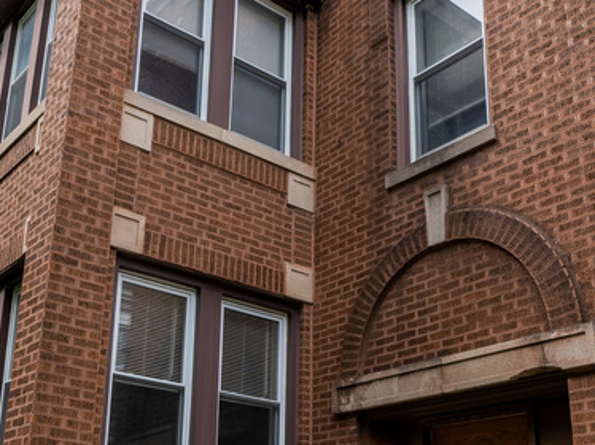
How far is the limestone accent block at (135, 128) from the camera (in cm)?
594.4
